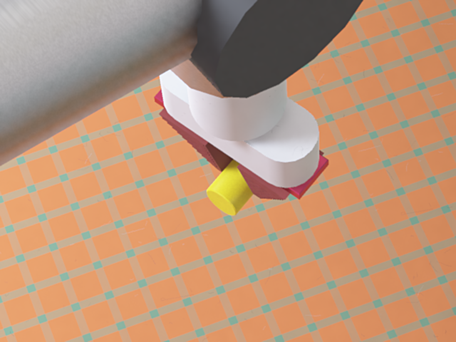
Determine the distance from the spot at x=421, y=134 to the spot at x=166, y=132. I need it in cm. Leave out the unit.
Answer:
16.0
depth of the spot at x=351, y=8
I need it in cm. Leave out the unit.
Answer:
75.6
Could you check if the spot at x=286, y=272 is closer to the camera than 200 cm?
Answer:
yes
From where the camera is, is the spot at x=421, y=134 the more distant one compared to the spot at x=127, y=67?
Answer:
yes
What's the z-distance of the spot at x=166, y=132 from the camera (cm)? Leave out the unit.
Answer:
114.5
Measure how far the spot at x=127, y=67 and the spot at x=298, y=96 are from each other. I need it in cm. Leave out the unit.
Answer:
47.0
